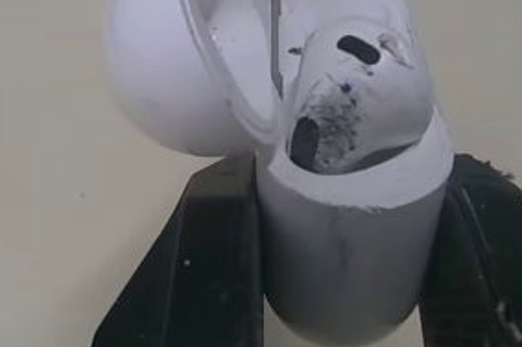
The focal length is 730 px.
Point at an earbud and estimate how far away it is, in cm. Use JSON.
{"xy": [362, 93], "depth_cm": 7.1}
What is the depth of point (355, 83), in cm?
7.1
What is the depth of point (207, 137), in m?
0.072
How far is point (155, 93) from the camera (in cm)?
6.9
